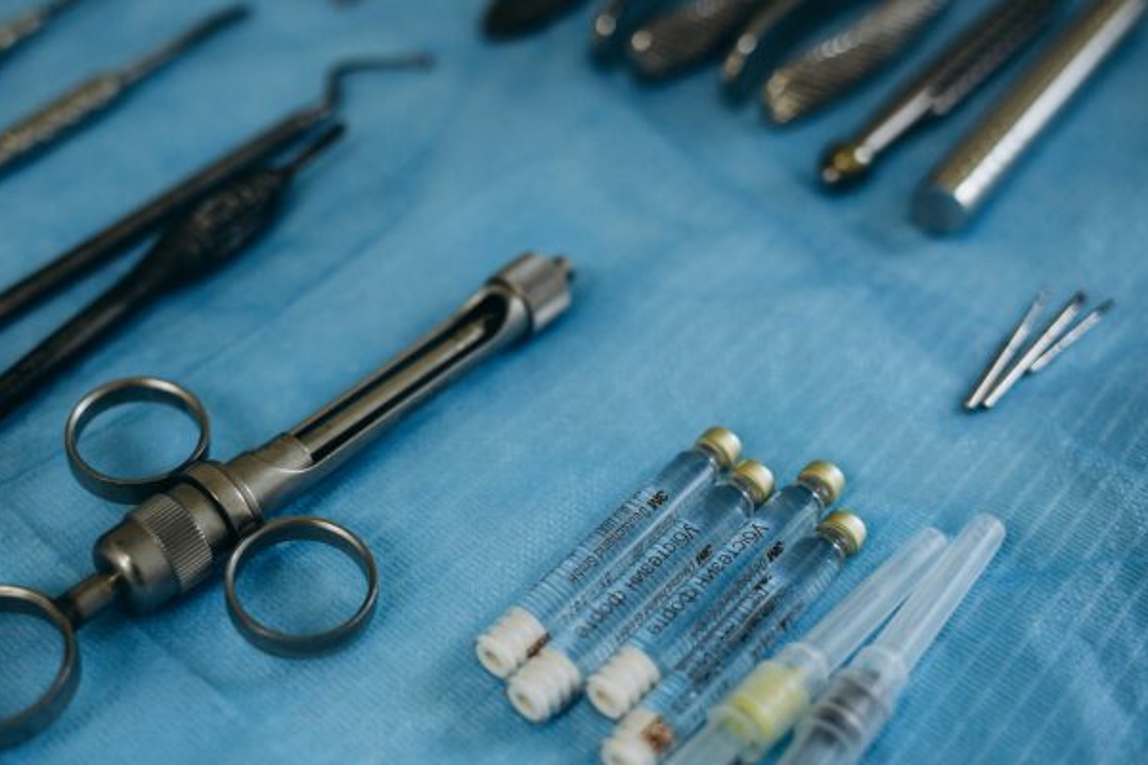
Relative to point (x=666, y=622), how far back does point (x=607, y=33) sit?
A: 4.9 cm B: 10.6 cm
B
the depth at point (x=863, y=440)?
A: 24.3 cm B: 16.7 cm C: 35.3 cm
C
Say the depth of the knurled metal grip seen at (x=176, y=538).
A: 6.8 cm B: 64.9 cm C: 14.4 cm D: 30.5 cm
D
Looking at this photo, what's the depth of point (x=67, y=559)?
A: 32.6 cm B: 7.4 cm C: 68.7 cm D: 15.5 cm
A
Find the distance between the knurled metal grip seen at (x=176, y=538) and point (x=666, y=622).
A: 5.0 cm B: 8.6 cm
B
